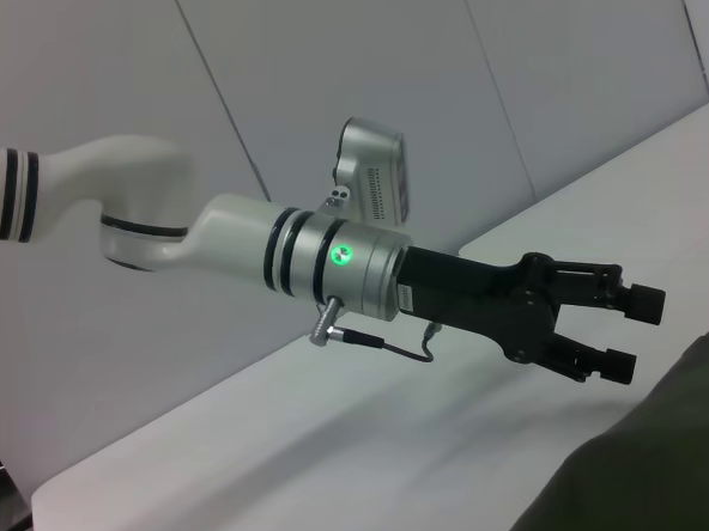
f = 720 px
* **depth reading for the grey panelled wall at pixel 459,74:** 1013 millimetres
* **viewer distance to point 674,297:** 582 millimetres
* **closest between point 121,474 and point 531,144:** point 121,474
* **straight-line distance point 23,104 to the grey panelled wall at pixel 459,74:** 555 millimetres
